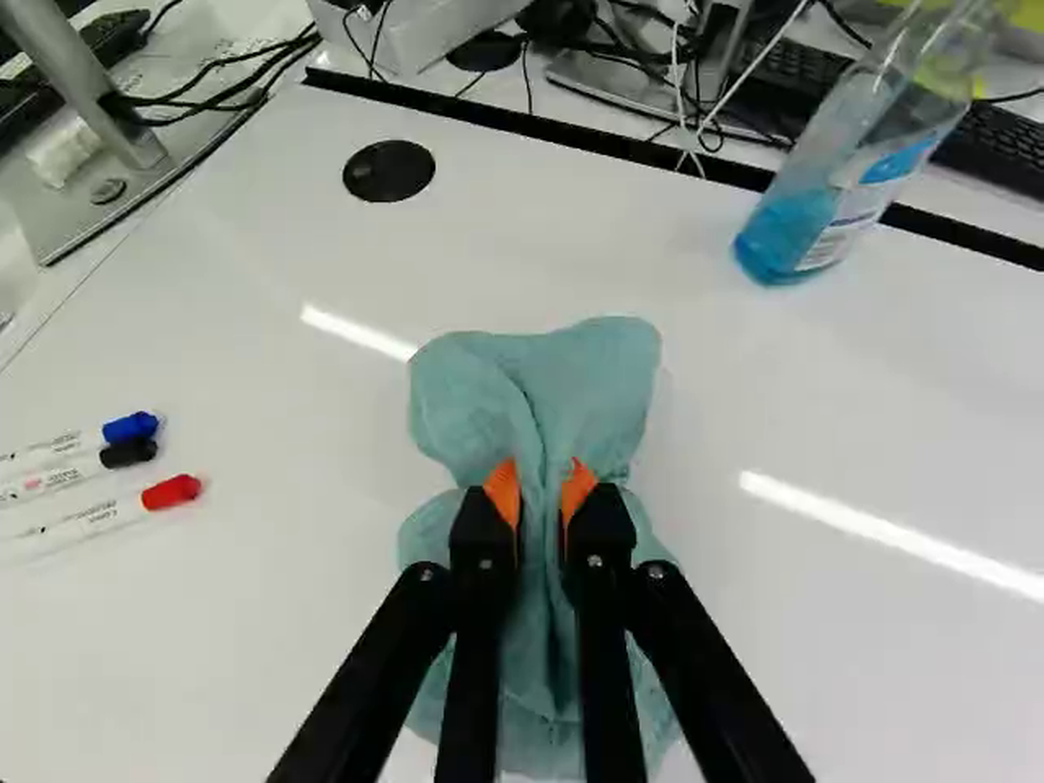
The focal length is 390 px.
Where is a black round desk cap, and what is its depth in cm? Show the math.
Location: (491, 49)
Edge pixels: (451, 51), (521, 51)
Size in pixels = 521 - 451 = 70 px
Actual size ≈ 8.2 cm
Depth = focal length × actual size / size in pixels = 390 × 8.2 / 70 = 45.7 cm
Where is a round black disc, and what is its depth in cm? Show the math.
Location: (393, 170)
Edge pixels: (343, 171), (434, 171)
Size in pixels = 434 - 343 = 91 px
Actual size ≈ 9.1 cm
Depth = focal length × actual size / size in pixels = 390 × 9.1 / 91 = 39.0 cm
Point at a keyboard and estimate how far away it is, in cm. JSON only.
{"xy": [795, 72], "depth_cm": 38.4}
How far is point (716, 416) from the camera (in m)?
0.279
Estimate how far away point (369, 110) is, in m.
0.419
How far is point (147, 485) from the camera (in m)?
0.257
